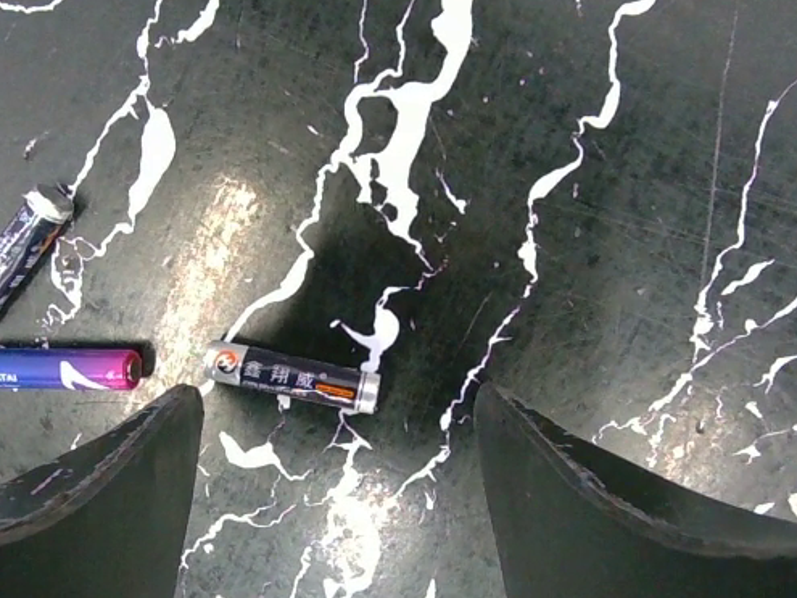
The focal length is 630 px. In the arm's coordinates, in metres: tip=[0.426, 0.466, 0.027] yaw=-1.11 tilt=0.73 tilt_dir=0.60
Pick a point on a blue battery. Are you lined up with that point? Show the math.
Blue battery: pixel (52, 368)
Where the gripper would land if lowered straight down: (340, 403)
Error right in the image ≈ -0.071 m
Error up in the image ≈ 0.007 m
Image right, in the arm's axes = (cos(yaw), sin(yaw)) = (cos(-1.11), sin(-1.11)) = (0.445, -0.896)
Image up, in the arm's axes = (-sin(yaw), cos(yaw)) = (0.896, 0.445)
Move = error right × image right + error up × image up = -0.071 × (0.445, -0.896) + 0.007 × (0.896, 0.445) = (-0.025, 0.067) m
New position = tip + move = (0.426, 0.466) + (-0.025, 0.067) = (0.401, 0.533) m
Length of the move = √((-0.025)² + 0.067²) = 0.072 m
Lined up (within 0.02 m)? 0.072 ≥ 0.02, so no
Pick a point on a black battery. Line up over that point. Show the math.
Black battery: pixel (293, 379)
Where the gripper would land if lowered straight down: (340, 403)
Error right in the image ≈ -0.011 m
Error up in the image ≈ 0.005 m
Image right, in the arm's axes = (cos(yaw), sin(yaw)) = (cos(-1.11), sin(-1.11)) = (0.445, -0.896)
Image up, in the arm's axes = (-sin(yaw), cos(yaw)) = (0.896, 0.445)
Move = error right × image right + error up × image up = -0.011 × (0.445, -0.896) + 0.005 × (0.896, 0.445) = (0.000, 0.012) m
New position = tip + move = (0.426, 0.466) + (0.000, 0.012) = (0.426, 0.478) m
Length of the move = √(0.000² + 0.012²) = 0.012 m
Lined up already (within 0.02 m)? 0.012 < 0.02, so yes
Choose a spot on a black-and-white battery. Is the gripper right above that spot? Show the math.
Black-and-white battery: pixel (7, 263)
Where the gripper would land if lowered straight down: (340, 403)
Error right in the image ≈ -0.081 m
Error up in the image ≈ 0.033 m
Image right, in the arm's axes = (cos(yaw), sin(yaw)) = (cos(-1.11), sin(-1.11)) = (0.445, -0.896)
Image up, in the arm's axes = (-sin(yaw), cos(yaw)) = (0.896, 0.445)
Move = error right × image right + error up × image up = -0.081 × (0.445, -0.896) + 0.033 × (0.896, 0.445) = (-0.006, 0.087) m
New position = tip + move = (0.426, 0.466) + (-0.006, 0.087) = (0.420, 0.553) m
Length of the move = √((-0.006)² + 0.087²) = 0.087 m
Lined up (within 0.02 m)? 0.087 ≥ 0.02, so no
